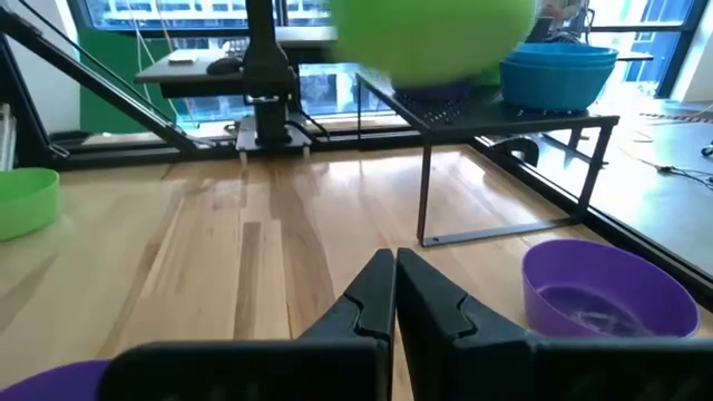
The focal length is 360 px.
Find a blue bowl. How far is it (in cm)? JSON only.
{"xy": [540, 88], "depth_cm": 37.3}
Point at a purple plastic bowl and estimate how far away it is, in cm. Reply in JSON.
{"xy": [599, 294], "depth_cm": 32.8}
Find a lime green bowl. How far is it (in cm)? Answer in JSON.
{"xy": [28, 184], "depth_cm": 46.6}
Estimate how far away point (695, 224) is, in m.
1.933
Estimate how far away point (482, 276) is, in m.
0.357
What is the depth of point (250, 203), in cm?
48.7
